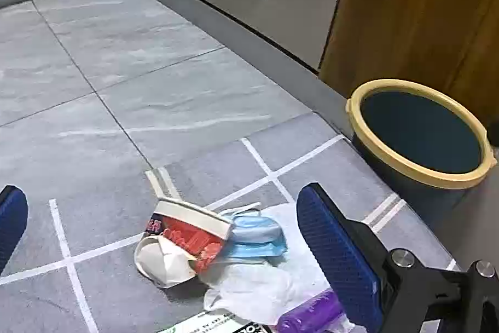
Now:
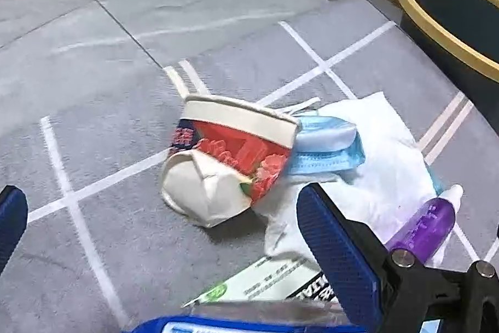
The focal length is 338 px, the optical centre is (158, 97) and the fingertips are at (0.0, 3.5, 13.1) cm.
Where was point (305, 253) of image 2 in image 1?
[234, 311]
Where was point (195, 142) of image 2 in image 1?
[162, 230]
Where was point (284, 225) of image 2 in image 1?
[219, 291]
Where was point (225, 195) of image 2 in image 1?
[178, 267]
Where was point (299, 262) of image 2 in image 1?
[229, 317]
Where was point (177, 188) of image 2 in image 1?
[146, 260]
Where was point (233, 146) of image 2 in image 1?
[187, 235]
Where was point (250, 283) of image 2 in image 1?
[192, 328]
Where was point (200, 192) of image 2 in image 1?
[161, 264]
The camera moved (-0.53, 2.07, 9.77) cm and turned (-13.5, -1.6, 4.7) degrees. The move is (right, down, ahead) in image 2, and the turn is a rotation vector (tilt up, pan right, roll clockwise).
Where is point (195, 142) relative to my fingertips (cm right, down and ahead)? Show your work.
Same point in image 1: (162, 230)
Lens distortion: small
Without the rotation = (162, 230) rotated by (13.5, 1.6, -4.7) degrees = (178, 143)
Disparity in x = 178 - 195 = -17 px
Pixels from centre = 178 - 158 = 20 px
Depth = (focal length × move right - pixels from centre × move ahead) / disparity = (338 × (-0.53) - 20 × 9.77) / (-17) = (-179.14 - 195.4) / (-17) = -374.54 / (-17) = 22.0 cm
Right of the camera = (x - centre x) × depth / focal length = (195 - 158) × 22.0 / 338 = 2.4 cm
Down from the camera = (y - centre y) × depth / focal length = (142 - 97) × 22.0 / 338 = 2.9 cm
From the fingertips = (right, down, depth) - fingertips = (2.4, 2.9, 22.0) - (0.0, 3.5, 13.1) = (2.4, -0.6, 8.9) cm
Between the fingers? no
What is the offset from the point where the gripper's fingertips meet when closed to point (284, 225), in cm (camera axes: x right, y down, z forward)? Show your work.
Same point in image 1: (219, 291)
Lens distortion: significant, but it mostly cancels in the depth
Without the rotation = (219, 291) rotated by (13.5, 1.6, -4.7) degrees = (234, 192)
Disparity in x = 234 - 284 = -50 px
Pixels from centre = 234 - 158 = 76 px
Depth = (focal length × move right - pixels from centre × move ahead) / disparity = (338 × (-0.53) - 76 × 9.77) / (-50) = (-179.14 - 742.52) / (-50) = -921.66 / (-50) = 18.4 cm
Right of the camera ≈ 7.6 cm
Down from the camera ≈ 7.8 cm
From the fingertips = (right, down, depth) - fingertips = (7.6, 7.8, 18.4) - (0.0, 3.5, 13.1) = (7.6, 4.3, 5.3) cm
Between the fingers? no
